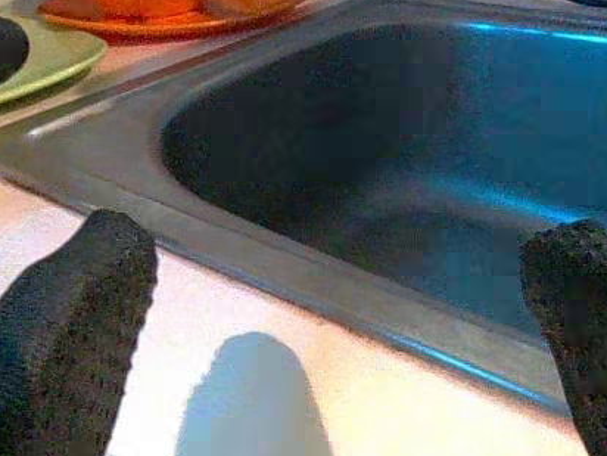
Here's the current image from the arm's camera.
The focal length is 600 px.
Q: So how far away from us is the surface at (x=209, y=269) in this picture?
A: 18.5 cm
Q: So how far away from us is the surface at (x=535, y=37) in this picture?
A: 44.1 cm
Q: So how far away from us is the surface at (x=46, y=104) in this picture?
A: 31.2 cm
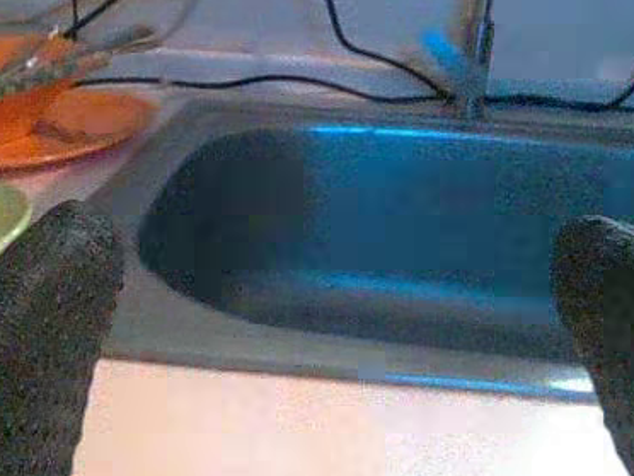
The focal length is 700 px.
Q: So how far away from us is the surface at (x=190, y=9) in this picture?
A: 63.8 cm
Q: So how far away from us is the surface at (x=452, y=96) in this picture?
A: 64.5 cm
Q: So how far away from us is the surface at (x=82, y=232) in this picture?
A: 9.2 cm
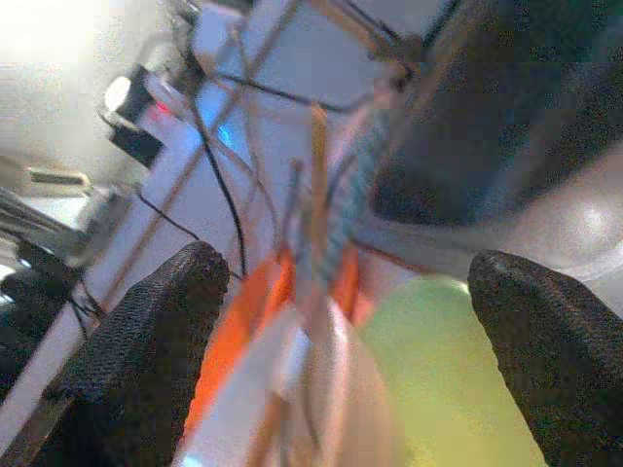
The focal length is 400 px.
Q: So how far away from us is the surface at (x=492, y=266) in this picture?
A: 9.0 cm
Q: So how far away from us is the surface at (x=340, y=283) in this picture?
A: 32.8 cm
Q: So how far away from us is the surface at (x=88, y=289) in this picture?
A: 51.3 cm
